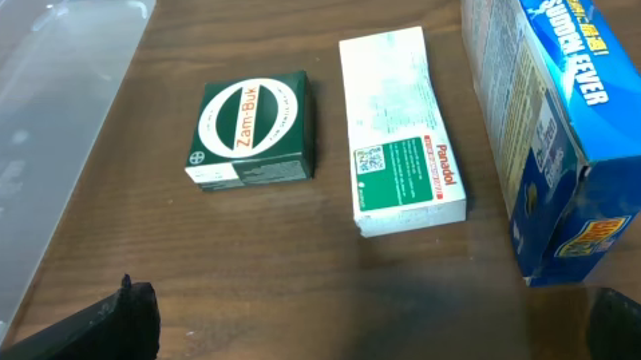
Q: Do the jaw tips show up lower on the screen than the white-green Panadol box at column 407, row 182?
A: Yes
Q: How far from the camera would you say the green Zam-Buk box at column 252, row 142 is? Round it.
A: 0.23 m
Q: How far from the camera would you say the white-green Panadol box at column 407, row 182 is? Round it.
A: 0.20 m
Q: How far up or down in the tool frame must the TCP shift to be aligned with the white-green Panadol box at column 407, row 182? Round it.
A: Down by 0.02 m
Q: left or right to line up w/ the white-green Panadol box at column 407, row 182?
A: Right
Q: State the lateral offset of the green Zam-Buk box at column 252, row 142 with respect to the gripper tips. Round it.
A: Left by 0.06 m
